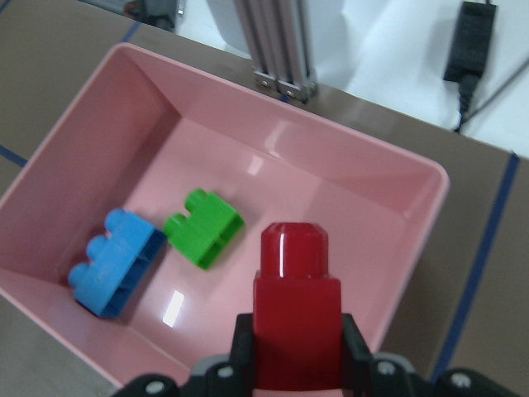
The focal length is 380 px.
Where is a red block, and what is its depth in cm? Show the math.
Location: (296, 295)
Endpoints: (254, 307), (340, 307)
Apparent size = 340 - 254 = 86 px
Physical size: about 3.2 cm
Distance = focal length * physical size / apparent size = 380 * 3.2 / 86 = 14.1 cm
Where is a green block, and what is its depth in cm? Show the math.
Location: (201, 236)
Endpoints: (181, 252), (223, 200)
Apparent size = sqrt((223 - 181)^2 + (252 - 200)^2) = 67 px
Physical size: about 6.3 cm
Distance = focal length * physical size / apparent size = 380 * 6.3 / 67 = 35.7 cm
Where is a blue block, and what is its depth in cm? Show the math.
Location: (103, 284)
Endpoints: (86, 307), (141, 218)
Apparent size = sqrt((141 - 86)^2 + (307 - 218)^2) = 105 px
Physical size: about 9.7 cm
Distance = focal length * physical size / apparent size = 380 * 9.7 / 105 = 35.1 cm
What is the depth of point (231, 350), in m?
0.127
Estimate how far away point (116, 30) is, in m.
0.525
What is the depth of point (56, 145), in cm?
36.1
